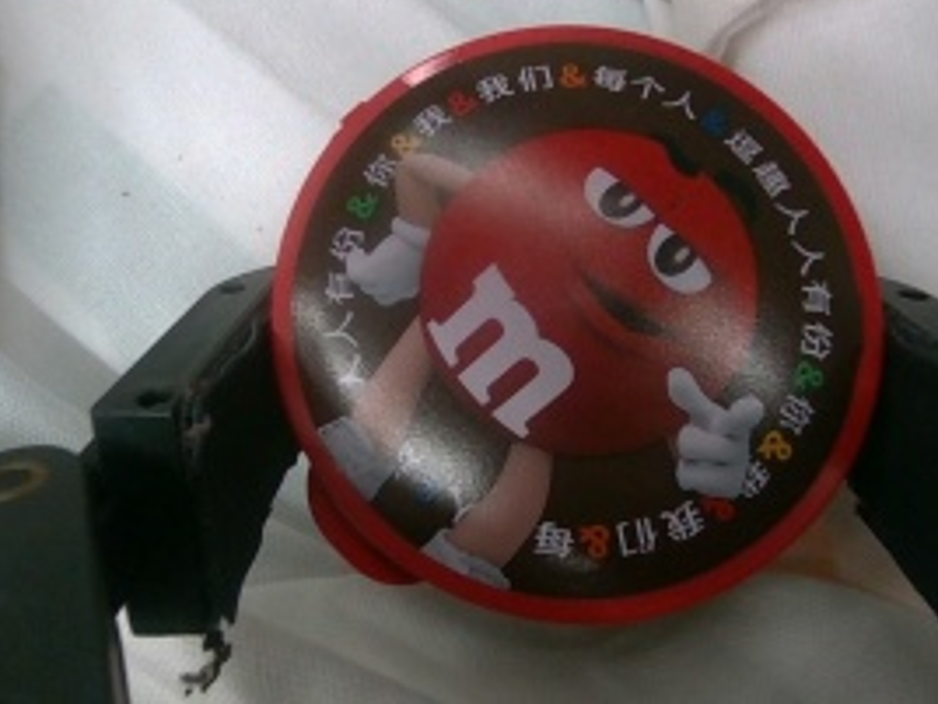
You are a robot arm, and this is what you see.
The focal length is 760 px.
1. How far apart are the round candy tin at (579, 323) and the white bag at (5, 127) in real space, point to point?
15 cm
